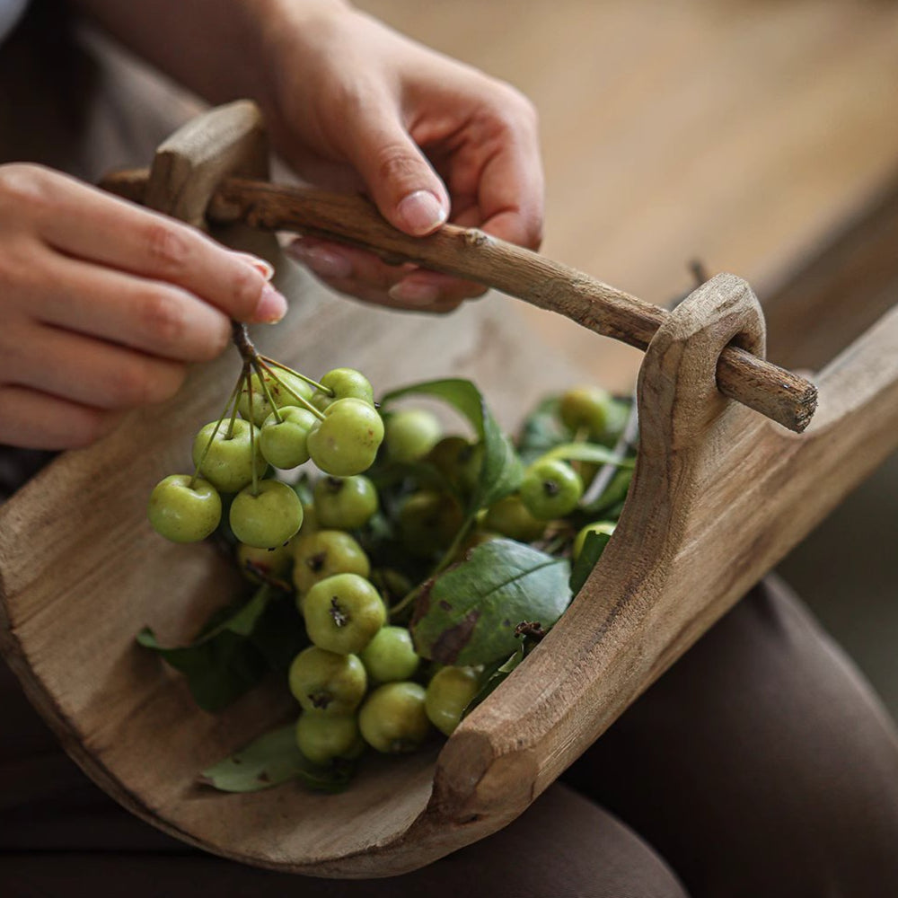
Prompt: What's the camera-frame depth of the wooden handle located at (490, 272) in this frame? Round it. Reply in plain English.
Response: The picture puts the wooden handle located at (490, 272) at a depth of 20 inches.

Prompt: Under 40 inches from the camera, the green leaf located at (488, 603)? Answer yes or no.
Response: yes

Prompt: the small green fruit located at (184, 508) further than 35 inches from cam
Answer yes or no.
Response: no

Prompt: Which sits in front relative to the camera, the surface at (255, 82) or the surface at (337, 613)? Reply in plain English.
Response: Checking the surface at (255, 82) against the surface at (337, 613), the one with less depth is the surface at (337, 613).

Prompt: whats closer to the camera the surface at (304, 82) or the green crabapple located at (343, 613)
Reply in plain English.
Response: The nearer to the camera, of the surface at (304, 82) and the green crabapple located at (343, 613), is the green crabapple located at (343, 613).

